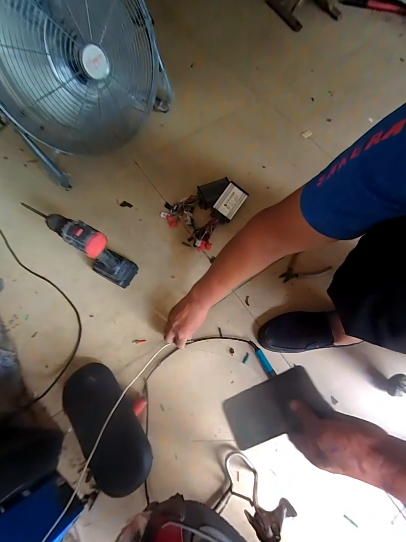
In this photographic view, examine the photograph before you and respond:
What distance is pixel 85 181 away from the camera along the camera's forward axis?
82.4cm

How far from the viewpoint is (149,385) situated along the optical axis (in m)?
0.62

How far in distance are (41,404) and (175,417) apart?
34.2 centimetres

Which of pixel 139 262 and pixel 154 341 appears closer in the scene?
pixel 154 341

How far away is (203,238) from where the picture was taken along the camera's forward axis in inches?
28.89

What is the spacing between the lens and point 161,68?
78.1 centimetres

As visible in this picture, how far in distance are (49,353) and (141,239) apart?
0.41m

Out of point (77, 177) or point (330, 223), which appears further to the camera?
point (77, 177)

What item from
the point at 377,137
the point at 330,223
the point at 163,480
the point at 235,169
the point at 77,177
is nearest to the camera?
the point at 377,137

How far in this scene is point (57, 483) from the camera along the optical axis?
539 mm

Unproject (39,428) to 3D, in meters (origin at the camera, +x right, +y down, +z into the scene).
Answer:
(-0.409, 0.393, 0.610)

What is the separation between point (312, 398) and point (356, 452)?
10.3 cm

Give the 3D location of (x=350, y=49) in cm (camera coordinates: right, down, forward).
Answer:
(61.8, -92.7, 98.7)

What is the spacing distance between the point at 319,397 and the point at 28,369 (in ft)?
2.25

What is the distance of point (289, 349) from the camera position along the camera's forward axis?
0.60m

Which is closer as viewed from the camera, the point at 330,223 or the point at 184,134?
the point at 330,223

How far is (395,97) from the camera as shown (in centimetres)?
94.0

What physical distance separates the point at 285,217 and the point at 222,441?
53.8 cm

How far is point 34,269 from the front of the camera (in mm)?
731

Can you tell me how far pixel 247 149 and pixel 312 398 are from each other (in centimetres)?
97.3

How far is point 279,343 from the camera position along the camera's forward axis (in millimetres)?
612

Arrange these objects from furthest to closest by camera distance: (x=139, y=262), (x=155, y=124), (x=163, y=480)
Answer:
(x=155, y=124) > (x=139, y=262) > (x=163, y=480)

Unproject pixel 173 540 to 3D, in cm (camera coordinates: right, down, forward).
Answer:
(-3.6, 33.8, 31.0)
